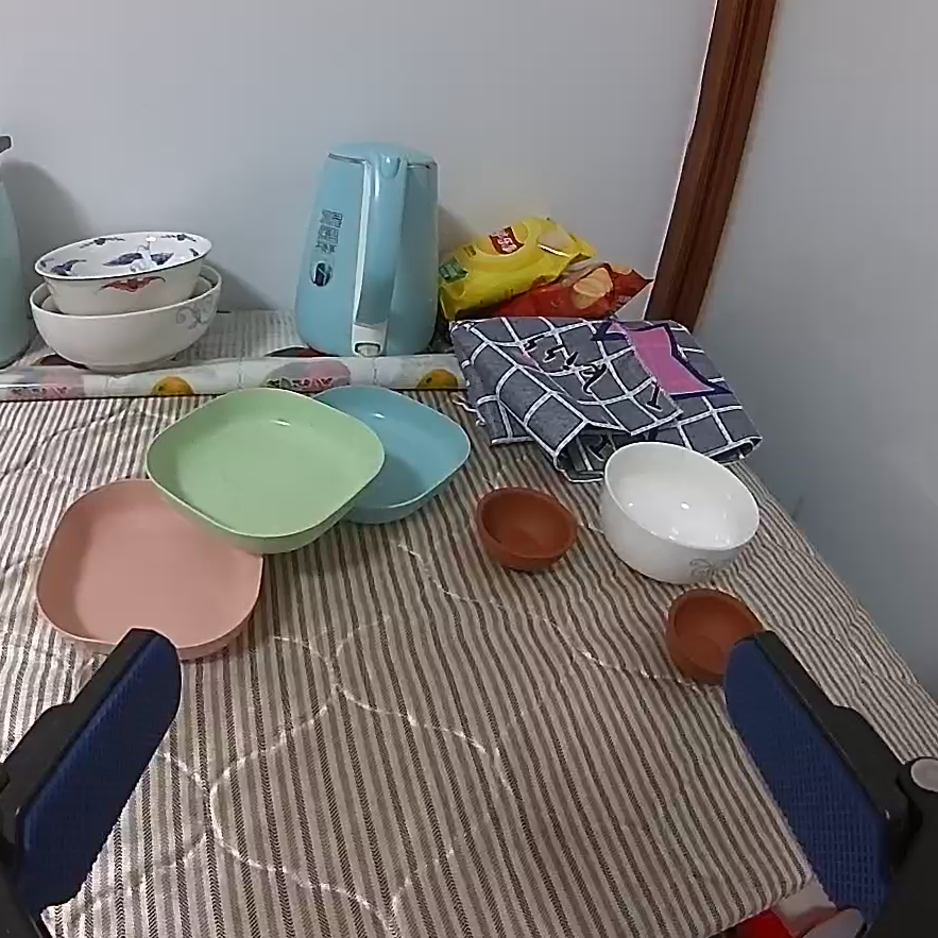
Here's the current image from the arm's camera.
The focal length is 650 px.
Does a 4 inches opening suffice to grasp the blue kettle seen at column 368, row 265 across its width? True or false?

False.

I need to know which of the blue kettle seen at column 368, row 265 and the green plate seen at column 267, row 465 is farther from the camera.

The blue kettle.

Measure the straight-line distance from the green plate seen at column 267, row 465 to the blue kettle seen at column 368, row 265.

Approximately 7.7 inches.

